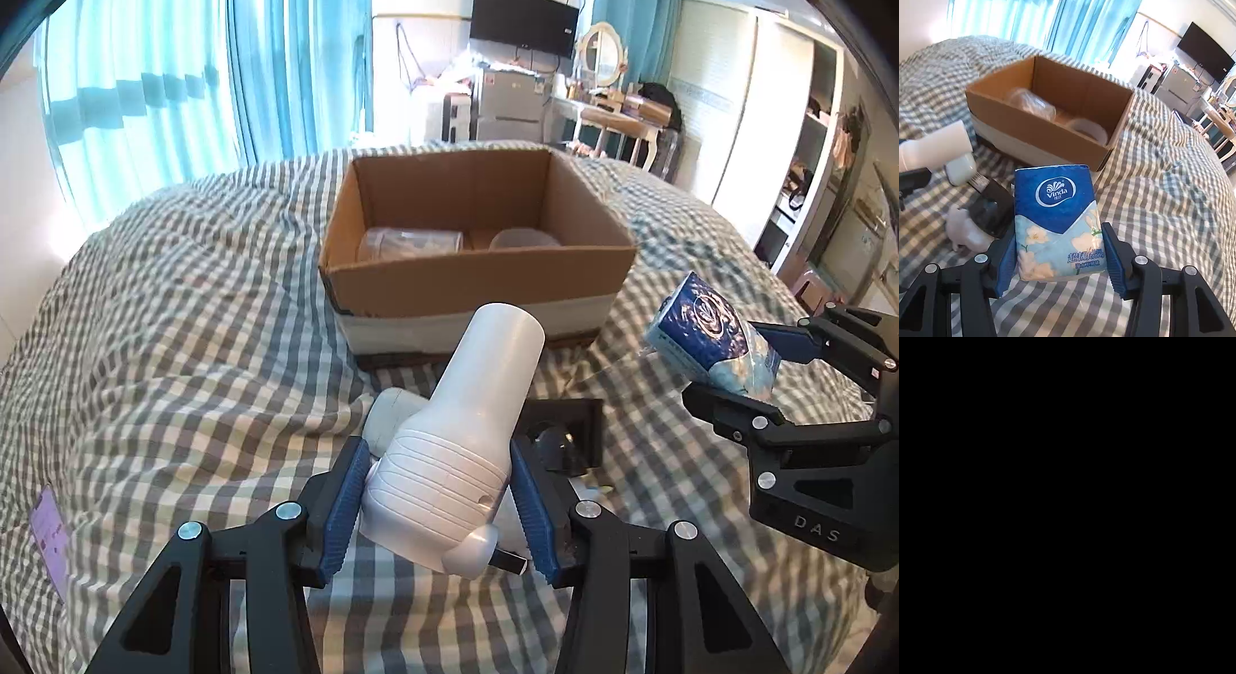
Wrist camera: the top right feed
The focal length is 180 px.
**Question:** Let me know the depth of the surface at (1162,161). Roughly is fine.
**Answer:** 36 cm

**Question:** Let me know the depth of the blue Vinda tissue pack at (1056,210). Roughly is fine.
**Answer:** 10 cm

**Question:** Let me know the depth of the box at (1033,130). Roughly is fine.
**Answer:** 20 cm

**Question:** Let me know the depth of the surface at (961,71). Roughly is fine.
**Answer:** 32 cm

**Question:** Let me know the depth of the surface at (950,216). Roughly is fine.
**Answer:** 17 cm

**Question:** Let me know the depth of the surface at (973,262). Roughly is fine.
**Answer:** 7 cm

